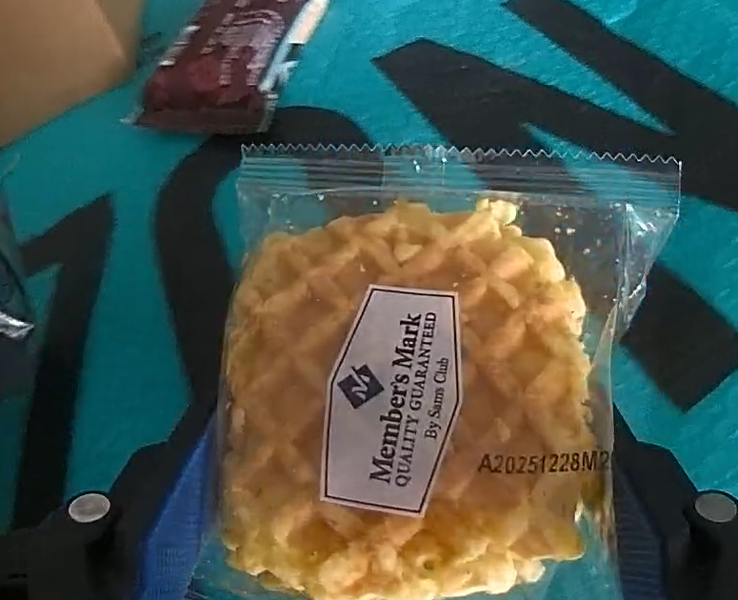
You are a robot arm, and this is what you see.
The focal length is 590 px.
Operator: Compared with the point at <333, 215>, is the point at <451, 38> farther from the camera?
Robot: Yes
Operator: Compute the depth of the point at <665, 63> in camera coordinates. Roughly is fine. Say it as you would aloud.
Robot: One hundred seventy-four millimetres
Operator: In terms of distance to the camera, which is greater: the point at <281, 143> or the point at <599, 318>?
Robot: The point at <281, 143>
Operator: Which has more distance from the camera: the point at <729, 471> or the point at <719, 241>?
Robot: The point at <719, 241>
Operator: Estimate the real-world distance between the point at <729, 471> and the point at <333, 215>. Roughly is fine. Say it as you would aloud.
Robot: One hundred three millimetres
